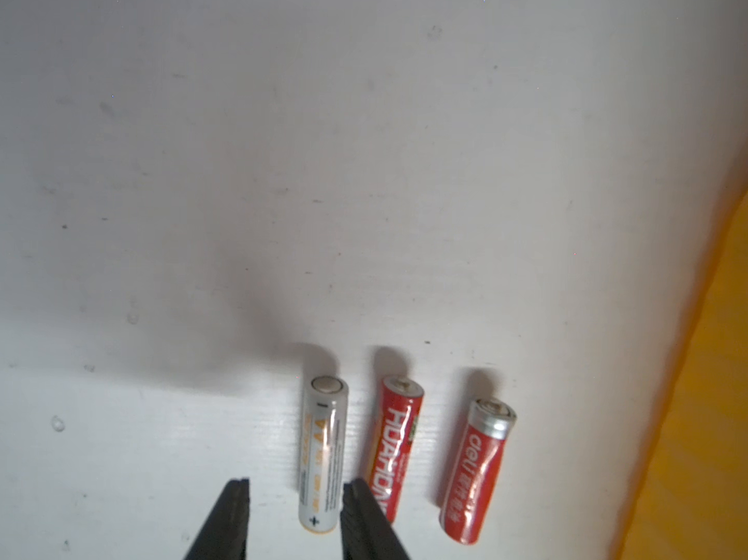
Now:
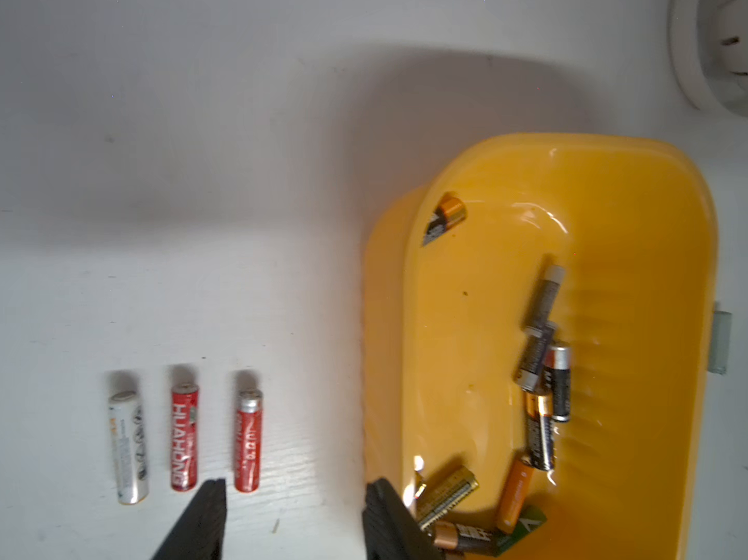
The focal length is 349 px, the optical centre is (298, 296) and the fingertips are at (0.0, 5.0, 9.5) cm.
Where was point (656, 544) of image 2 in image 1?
out of view
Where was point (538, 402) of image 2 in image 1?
out of view
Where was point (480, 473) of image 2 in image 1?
out of view
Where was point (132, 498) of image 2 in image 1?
[326, 525]
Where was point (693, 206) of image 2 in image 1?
out of view
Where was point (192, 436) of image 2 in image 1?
[405, 455]
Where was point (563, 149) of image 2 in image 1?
out of view
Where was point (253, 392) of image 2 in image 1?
[498, 405]
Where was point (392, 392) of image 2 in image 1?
out of view
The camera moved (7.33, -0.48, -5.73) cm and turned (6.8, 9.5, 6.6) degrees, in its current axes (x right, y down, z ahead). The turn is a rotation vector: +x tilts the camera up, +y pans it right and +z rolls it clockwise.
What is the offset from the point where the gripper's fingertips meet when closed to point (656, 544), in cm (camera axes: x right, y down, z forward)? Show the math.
Same point in image 1: out of view, so can't triangulate
Estimated depth ≈ 18.6 cm
Right of the camera ≈ 19.2 cm
Down from the camera ≈ 12.4 cm
Offset = (right, down, depth) - fingertips = (19.2, 12.4, 18.6) - (0.0, 5.0, 9.5) = (19.2, 7.4, 9.1) cm
Between the fingers? no
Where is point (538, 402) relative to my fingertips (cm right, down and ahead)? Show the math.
Same point in image 1: out of view, so can't triangulate
Estimated depth ≈ 21.4 cm
Right of the camera ≈ 14.7 cm
Down from the camera ≈ 6.1 cm
Offset = (right, down, depth) - fingertips = (14.7, 6.1, 21.4) - (0.0, 5.0, 9.5) = (14.7, 1.1, 11.9) cm
Between the fingers? no
